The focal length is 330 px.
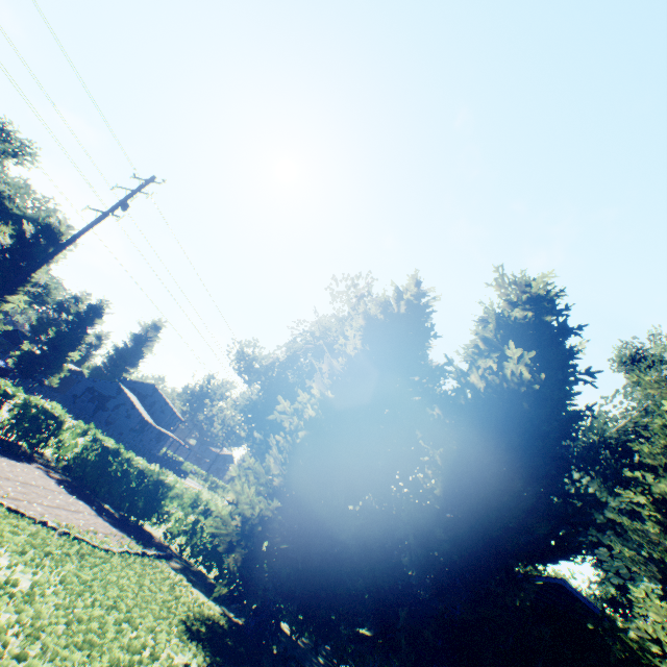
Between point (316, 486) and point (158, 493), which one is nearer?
point (316, 486)

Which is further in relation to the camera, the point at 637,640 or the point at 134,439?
the point at 134,439

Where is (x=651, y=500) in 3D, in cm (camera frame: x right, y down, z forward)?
(848, 446, 888)

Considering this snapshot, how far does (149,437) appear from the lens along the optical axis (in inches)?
2185

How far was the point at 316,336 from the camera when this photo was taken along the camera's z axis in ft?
85.5

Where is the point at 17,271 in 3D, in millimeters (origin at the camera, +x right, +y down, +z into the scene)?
(-29609, -5805, 31219)

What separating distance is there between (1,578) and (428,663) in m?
7.16

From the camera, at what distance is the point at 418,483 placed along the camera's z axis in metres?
9.14

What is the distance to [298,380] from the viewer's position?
29109 mm

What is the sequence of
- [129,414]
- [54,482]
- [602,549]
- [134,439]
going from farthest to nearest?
[134,439] → [129,414] → [602,549] → [54,482]

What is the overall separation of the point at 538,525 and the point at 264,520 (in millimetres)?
6100

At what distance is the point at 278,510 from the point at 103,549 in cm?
433

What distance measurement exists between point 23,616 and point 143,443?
58.7m

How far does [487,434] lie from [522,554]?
8.91ft

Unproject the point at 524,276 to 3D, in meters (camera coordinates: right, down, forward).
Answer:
(7.45, -2.21, 13.00)

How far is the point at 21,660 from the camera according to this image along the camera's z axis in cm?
378

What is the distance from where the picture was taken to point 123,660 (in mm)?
4746

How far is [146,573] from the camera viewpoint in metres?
8.07

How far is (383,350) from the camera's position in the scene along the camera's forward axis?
1123 centimetres

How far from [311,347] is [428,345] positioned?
13914 mm

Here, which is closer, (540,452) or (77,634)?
(77,634)

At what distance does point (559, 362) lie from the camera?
10289 mm

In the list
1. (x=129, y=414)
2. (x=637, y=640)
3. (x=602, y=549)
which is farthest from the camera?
(x=129, y=414)
